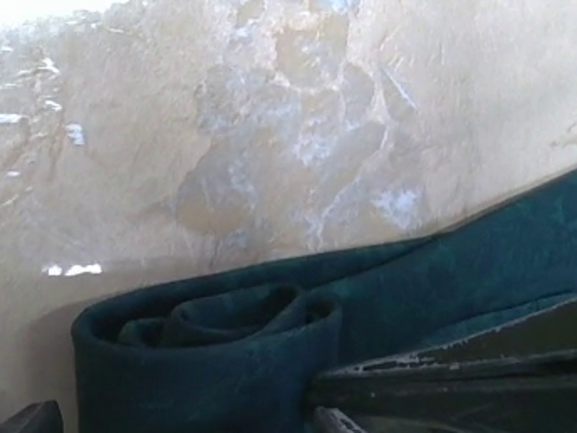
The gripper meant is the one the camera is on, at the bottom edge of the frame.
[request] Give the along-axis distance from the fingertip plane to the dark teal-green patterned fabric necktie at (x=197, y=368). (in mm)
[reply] 6 mm.
